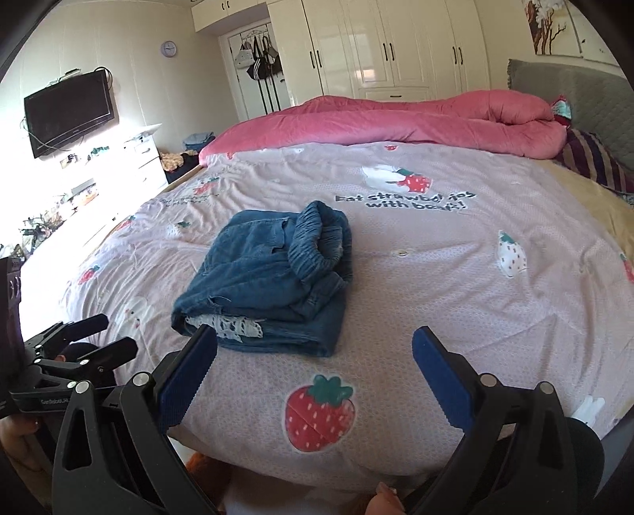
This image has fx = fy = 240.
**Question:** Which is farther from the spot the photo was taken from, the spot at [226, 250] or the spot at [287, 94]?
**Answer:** spot at [287, 94]

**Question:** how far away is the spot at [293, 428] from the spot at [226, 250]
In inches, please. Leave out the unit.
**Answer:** 8.6

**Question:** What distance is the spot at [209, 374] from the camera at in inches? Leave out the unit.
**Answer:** 8.2

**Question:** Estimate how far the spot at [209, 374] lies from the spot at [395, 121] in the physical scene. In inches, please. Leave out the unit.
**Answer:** 31.8

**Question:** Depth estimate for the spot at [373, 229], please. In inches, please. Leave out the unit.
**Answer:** 13.5

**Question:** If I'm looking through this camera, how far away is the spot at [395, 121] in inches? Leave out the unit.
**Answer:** 25.9

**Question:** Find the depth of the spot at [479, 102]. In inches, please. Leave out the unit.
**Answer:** 27.9

